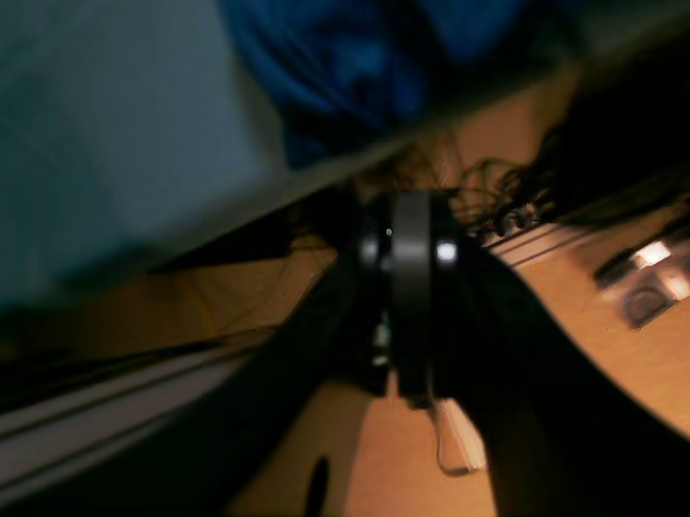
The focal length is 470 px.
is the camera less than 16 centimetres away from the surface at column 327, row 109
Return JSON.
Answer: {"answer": false}
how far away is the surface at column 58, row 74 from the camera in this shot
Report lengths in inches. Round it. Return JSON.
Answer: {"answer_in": 15}
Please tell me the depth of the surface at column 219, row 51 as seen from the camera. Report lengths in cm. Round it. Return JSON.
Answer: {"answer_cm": 29}
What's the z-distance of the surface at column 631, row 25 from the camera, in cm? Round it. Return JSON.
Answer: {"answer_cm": 19}
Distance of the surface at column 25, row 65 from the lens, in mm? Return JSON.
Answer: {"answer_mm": 393}
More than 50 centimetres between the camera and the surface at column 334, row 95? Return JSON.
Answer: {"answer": false}
